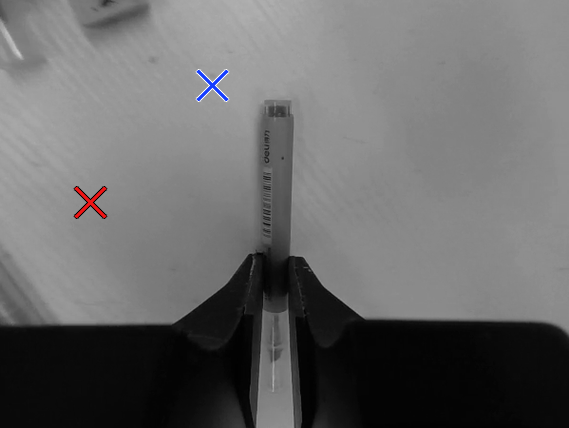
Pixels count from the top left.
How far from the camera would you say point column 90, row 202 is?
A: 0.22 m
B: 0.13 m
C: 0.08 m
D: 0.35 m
B
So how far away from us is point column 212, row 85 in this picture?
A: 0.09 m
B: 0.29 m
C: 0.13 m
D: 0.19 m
C
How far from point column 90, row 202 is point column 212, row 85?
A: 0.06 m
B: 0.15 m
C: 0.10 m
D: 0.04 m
A
